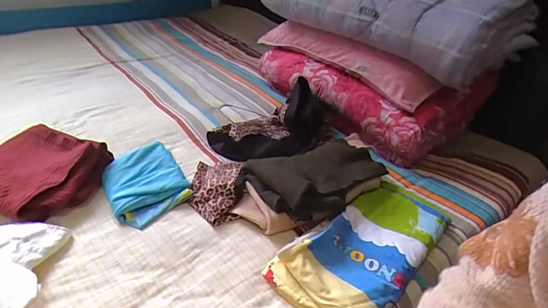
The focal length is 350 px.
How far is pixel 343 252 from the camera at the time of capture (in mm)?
652

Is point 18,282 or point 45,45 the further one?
point 45,45

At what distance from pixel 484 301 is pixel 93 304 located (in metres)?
0.532

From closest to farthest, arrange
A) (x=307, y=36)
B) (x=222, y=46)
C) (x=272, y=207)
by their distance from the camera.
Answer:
1. (x=272, y=207)
2. (x=307, y=36)
3. (x=222, y=46)

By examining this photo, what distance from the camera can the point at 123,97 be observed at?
3.293 ft

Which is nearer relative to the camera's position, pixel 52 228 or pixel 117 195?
pixel 52 228

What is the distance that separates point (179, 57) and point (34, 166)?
0.698m

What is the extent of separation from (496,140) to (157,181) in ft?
3.073

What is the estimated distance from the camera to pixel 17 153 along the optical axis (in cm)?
74.1

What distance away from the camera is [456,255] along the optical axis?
2.224 feet

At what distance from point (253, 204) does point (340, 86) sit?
443 mm

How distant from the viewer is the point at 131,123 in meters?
0.909

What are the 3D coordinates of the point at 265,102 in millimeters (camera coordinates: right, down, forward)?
(-24, -155, 1071)

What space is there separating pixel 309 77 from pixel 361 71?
0.160 meters

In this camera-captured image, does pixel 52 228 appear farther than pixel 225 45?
No

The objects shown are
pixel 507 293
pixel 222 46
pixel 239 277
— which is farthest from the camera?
pixel 222 46

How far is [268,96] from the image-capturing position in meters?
1.105

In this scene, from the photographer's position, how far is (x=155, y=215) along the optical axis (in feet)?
2.249

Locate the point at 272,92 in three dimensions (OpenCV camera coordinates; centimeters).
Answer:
(-0.4, -19.7, 112.7)

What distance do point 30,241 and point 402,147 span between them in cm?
78.4

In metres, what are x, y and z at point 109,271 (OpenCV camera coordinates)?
(-0.278, 0.198, 0.600)

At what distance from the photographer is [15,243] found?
1.844 ft

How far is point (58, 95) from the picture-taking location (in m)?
0.975
